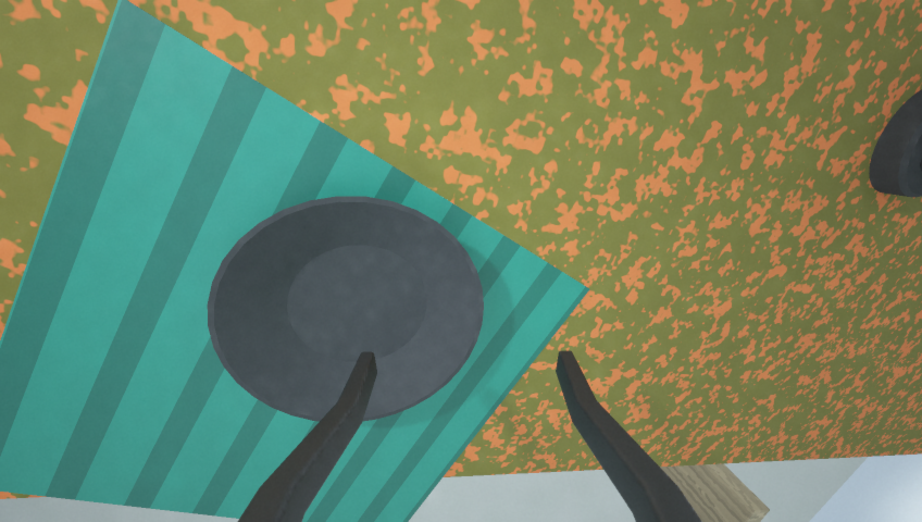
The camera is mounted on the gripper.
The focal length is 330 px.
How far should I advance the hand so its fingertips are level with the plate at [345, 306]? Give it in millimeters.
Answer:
55 mm
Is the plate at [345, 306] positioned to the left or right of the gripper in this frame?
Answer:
left
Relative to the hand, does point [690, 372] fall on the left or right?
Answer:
right
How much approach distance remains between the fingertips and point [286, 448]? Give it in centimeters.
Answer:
3.6 cm
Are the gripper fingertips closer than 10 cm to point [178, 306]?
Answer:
no
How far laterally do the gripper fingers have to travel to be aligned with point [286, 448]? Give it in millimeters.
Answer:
left by 134 mm
